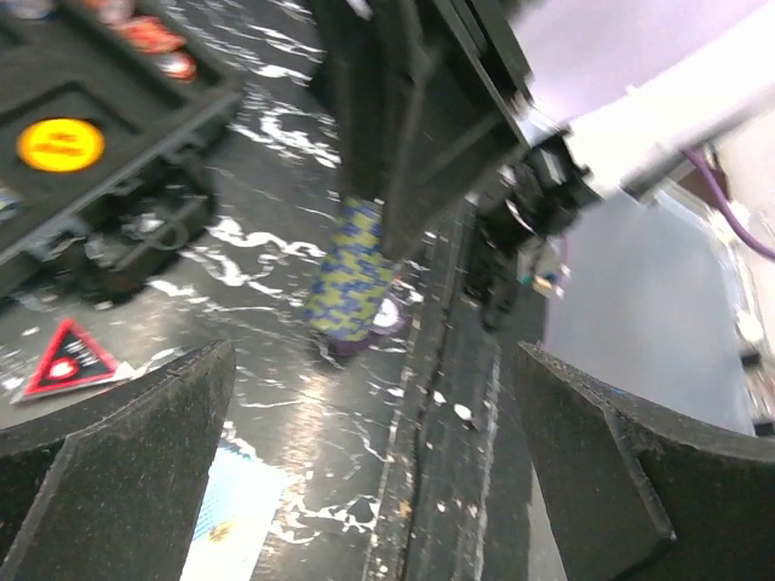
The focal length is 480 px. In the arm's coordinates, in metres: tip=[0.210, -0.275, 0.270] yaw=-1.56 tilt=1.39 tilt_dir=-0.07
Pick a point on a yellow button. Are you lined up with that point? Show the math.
Yellow button: at (61, 145)
Going straight down, the gripper lands at: (236, 460)
Gap right in the image ≈ -0.166 m
Gap up in the image ≈ 0.210 m
Image right, in the arm's axes = (cos(yaw), sin(yaw)) = (cos(-1.56), sin(-1.56)) = (0.011, -1.000)
Image up, in the arm's axes = (-sin(yaw), cos(yaw)) = (1.000, 0.011)
Move = gap right · image right + gap up · image up = -0.166 · (0.011, -1.000) + 0.210 · (1.000, 0.011) = (0.208, 0.168) m
Goal = tip + move = (0.210, -0.275) + (0.208, 0.168) = (0.418, -0.107) m
Length of the move = √(0.208² + 0.168²) = 0.267 m
Lined up (within 0.02 m)? 0.267 ≥ 0.02, so no
